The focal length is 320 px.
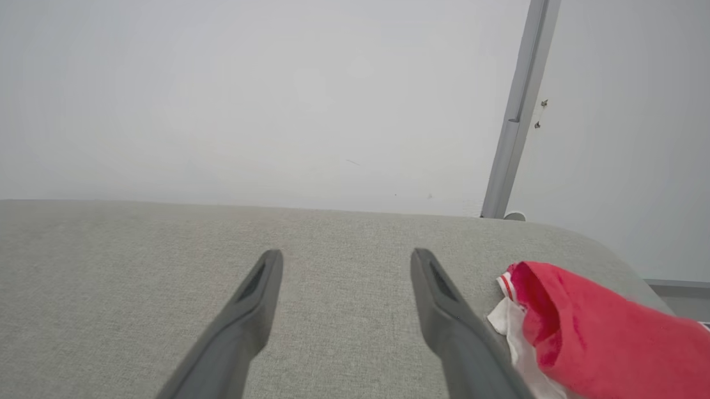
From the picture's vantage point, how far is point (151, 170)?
0.62 metres

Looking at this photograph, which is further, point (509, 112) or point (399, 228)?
point (509, 112)

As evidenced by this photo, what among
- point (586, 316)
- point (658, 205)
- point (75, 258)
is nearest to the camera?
point (586, 316)

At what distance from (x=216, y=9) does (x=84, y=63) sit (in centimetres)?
27.3

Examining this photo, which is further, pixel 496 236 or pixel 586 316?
pixel 496 236

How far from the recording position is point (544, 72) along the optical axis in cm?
58.5

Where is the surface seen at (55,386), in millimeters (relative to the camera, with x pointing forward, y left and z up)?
(215, 222, -139)

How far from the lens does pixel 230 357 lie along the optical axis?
7.0cm

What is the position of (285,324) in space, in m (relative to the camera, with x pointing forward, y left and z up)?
(0.267, 0.059, -0.107)

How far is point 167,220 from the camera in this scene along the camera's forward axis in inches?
16.36

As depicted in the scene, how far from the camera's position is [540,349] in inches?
8.52

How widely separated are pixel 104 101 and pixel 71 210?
23.6 cm

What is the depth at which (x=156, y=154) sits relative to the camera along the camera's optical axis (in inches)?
23.97

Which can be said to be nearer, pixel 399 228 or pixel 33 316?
pixel 33 316

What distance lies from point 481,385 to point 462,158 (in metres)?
0.57

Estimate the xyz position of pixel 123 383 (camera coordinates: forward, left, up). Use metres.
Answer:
(0.218, 0.169, -0.135)

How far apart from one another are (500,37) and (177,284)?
57.0cm

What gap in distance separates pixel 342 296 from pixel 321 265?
0.05 metres

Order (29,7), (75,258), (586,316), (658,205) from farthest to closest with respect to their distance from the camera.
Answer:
(658,205), (29,7), (75,258), (586,316)

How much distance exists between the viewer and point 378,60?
1.726ft

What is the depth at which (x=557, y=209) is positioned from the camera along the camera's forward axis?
2.322ft

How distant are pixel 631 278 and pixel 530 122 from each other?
1.157 feet

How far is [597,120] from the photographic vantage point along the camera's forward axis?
2.053ft
